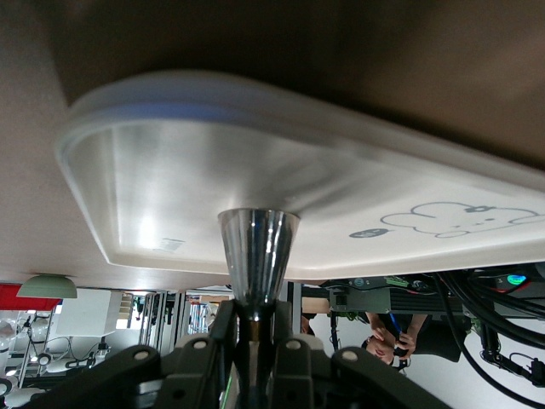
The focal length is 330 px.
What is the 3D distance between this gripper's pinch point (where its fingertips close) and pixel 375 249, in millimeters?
117

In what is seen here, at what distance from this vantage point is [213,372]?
109mm

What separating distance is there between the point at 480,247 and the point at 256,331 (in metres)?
0.156

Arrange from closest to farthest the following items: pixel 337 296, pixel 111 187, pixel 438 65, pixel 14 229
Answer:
1. pixel 438 65
2. pixel 111 187
3. pixel 14 229
4. pixel 337 296

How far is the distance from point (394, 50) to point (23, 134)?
9.7 centimetres

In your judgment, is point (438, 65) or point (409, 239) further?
point (409, 239)

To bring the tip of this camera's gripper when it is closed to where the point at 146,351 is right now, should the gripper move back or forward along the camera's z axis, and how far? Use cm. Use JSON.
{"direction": "back", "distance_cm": 5.2}

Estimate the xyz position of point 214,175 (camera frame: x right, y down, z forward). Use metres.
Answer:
(-0.021, -0.011, 0.112)

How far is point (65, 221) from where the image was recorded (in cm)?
20.0

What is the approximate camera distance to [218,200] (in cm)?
13.9

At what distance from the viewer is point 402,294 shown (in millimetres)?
438

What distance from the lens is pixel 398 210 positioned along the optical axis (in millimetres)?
142

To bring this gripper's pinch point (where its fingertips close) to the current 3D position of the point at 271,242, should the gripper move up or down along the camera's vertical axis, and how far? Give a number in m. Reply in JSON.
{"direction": "up", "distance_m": 0.047}

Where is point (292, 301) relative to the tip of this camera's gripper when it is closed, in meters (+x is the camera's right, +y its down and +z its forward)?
(0.037, 0.080, 0.340)

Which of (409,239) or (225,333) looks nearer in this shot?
(225,333)

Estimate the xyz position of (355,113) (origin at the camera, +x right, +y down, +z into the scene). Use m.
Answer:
(0.017, -0.020, 0.068)

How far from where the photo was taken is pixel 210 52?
0.192ft

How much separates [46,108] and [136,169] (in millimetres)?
34

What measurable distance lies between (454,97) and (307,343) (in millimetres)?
94

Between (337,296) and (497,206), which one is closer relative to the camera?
(497,206)

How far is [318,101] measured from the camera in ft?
0.212

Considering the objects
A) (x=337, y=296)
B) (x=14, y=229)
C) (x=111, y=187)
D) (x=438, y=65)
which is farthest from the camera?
(x=337, y=296)

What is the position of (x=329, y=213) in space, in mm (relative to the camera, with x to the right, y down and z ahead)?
(25, 2, 153)

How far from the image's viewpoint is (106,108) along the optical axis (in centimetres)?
6.1

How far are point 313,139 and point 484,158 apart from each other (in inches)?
1.91

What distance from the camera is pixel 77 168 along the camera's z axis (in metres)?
0.084
